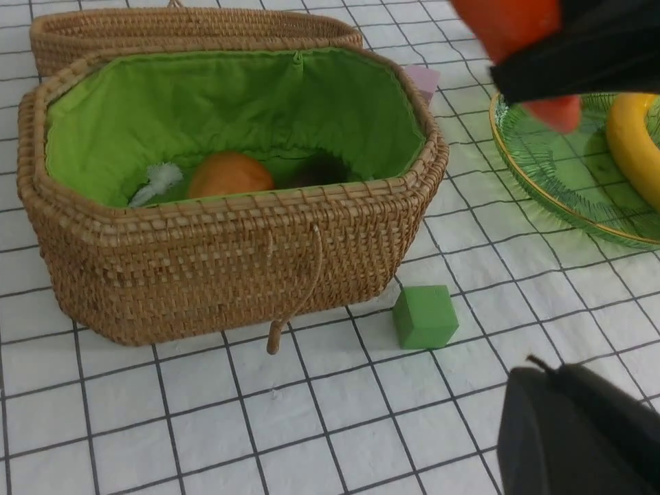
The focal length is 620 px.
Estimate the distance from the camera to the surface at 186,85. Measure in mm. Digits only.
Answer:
443
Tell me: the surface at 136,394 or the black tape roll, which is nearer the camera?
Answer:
not in the image
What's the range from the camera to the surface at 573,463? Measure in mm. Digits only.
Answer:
87
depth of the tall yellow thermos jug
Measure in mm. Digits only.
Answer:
tall yellow thermos jug not visible
